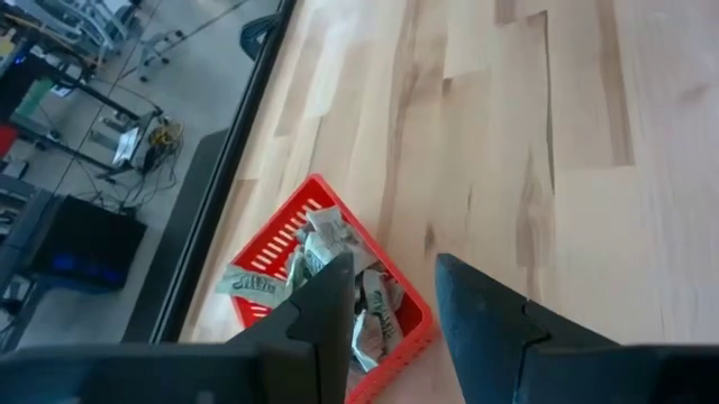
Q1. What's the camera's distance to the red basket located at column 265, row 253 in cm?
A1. 29.8cm

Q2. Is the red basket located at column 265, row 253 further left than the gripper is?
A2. yes

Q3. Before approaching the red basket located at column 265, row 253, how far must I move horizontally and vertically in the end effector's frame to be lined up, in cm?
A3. left: 9.0cm, then down: 8.3cm

